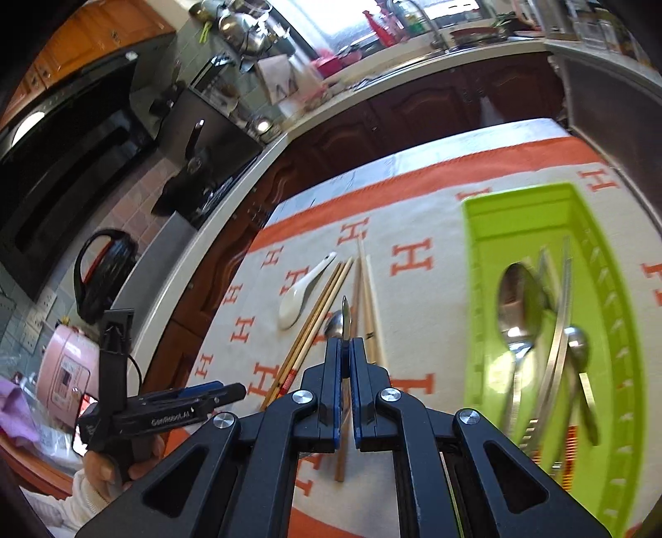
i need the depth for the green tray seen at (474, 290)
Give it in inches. 5.9
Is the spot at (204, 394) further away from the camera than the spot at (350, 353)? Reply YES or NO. YES
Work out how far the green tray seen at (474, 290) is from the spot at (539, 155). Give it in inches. 10.6
